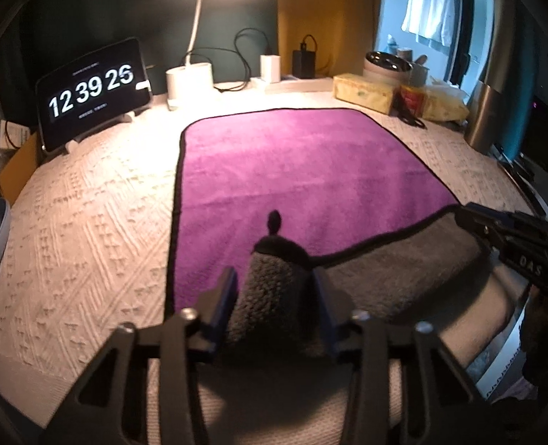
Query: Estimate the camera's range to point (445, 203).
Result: 0.182 m
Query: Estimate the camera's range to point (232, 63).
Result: 0.384 m
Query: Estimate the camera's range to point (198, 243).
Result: 0.147 m
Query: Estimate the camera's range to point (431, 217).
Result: 0.167 m
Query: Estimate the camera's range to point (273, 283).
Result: 0.087 m
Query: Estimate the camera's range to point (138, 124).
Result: 0.300 m
